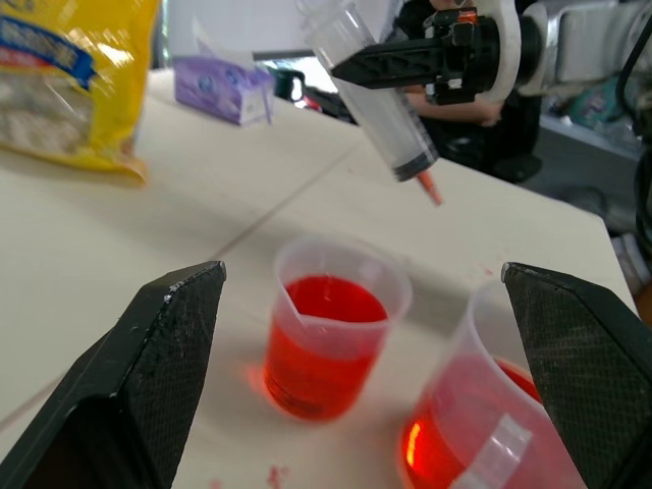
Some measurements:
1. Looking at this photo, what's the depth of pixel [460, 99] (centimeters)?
28.8 centimeters
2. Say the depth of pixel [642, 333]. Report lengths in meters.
0.064 meters
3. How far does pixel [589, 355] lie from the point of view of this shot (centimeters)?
6.9 centimeters
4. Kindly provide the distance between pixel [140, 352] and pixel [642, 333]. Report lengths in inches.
3.1 inches
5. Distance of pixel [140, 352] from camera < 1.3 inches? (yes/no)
no
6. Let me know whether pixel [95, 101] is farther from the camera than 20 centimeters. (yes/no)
yes
